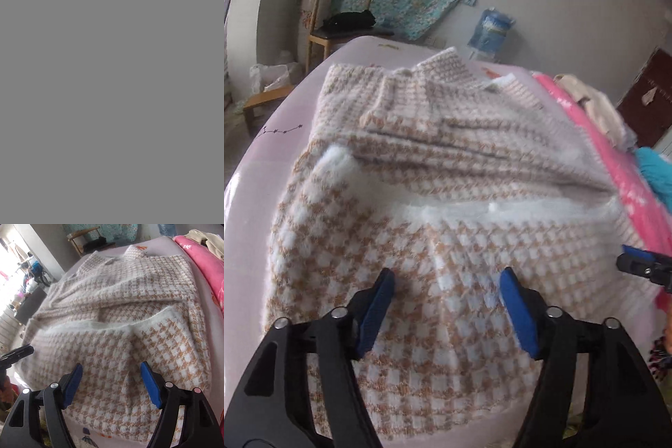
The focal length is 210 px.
* **the fuzzy tan-and-white houndstooth sweater near (446, 213) z distance from camera:** 145 mm
* **pixel (487, 145) z-depth:** 187 mm
* **pixel (380, 136)/pixel (424, 392) farther from lens:** Pixel (380, 136)
* **pixel (380, 136) to the fuzzy tan-and-white houndstooth sweater near (446, 213) straight line:** 83 mm
* **pixel (501, 360) camera distance:** 100 mm
* **sensor-to-pixel (432, 80) distance:** 217 mm
* **less depth (pixel (504, 353) vs pixel (492, 185)):** Pixel (504, 353)
